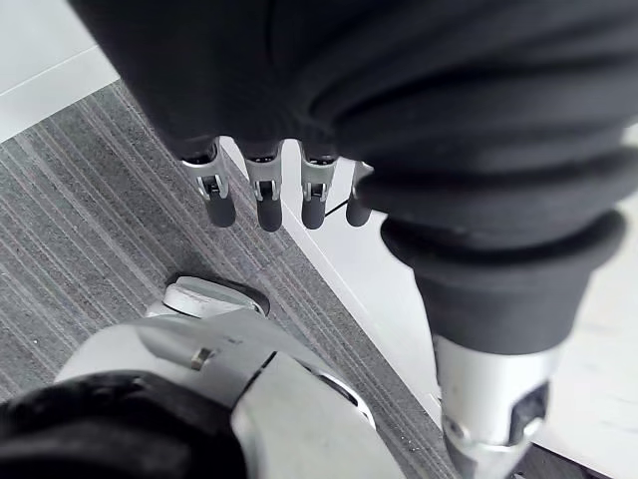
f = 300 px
Question: What's the additional depth of pixel (118, 171) compared with pixel (441, 370)? Don't use digits.
Answer: forty-two centimetres

Question: Is it pixel (589, 243) or pixel (278, 214) that's farther from the camera?
Answer: pixel (278, 214)

Question: Tell me the distance from the camera to pixel (175, 346). Don't use digits.
Answer: ten centimetres

